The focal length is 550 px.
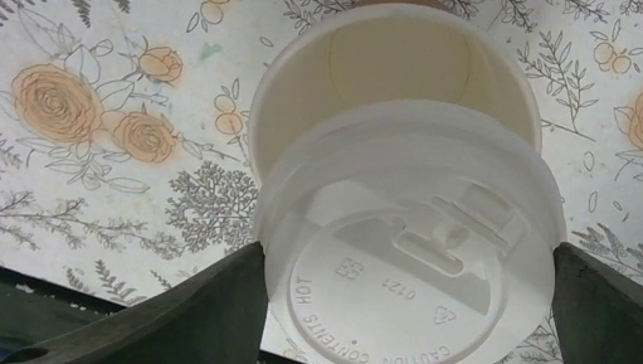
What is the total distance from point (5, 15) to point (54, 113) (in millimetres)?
46

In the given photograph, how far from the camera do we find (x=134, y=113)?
27.4 centimetres

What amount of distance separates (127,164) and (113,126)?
0.02 meters

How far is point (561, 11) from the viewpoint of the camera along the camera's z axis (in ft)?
0.72

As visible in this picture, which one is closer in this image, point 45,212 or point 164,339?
point 164,339

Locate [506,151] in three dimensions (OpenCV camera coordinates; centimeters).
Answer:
(4.6, -0.8, 12.9)

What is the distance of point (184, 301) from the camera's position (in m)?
0.11

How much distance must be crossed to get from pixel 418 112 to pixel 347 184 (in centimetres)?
2.5

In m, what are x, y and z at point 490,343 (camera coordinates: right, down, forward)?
(0.047, 0.045, 0.146)

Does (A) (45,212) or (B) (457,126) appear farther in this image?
(A) (45,212)

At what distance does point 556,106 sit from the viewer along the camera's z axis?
0.791 ft

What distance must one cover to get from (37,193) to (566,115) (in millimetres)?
270

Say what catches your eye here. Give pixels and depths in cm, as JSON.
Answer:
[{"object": "white plastic lid", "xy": [414, 239], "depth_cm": 13.5}]

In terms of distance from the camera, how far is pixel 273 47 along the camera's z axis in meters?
0.25

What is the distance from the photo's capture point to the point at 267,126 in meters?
0.17

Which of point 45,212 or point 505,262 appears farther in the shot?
point 45,212

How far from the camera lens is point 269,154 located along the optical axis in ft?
0.58

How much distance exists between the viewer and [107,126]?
28.0cm
